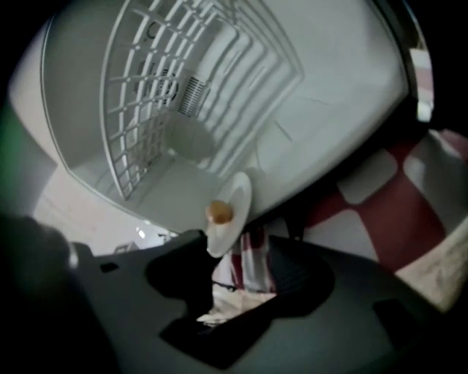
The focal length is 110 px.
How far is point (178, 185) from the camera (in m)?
0.255
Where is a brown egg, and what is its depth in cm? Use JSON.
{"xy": [218, 212], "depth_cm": 15.9}
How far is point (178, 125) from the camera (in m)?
0.242
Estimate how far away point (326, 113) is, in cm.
8.6
